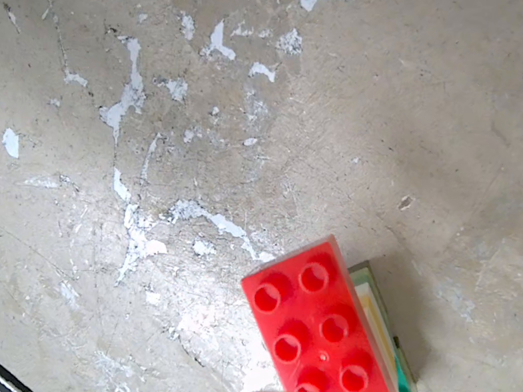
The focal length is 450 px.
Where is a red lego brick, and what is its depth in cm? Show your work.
Position in the image: (303, 300)
Opposite edges: (271, 356), (364, 316)
Span in the image = sqrt((364 - 271)^2 + (356 - 316)^2) = 101 px
Physical span: about 3.2 cm
Depth = focal length * physical span / span in the image = 450 * 3.2 / 101 = 14.3 cm
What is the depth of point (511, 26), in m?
0.25
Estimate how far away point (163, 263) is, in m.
0.29
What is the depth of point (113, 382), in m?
0.30
